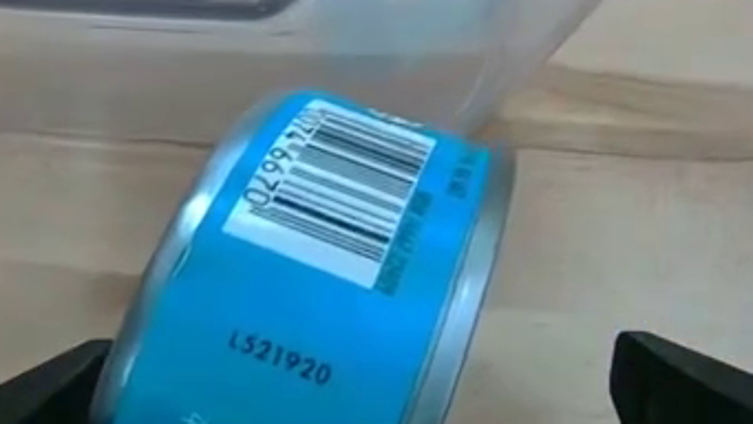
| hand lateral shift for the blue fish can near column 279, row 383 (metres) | left 0.014 |
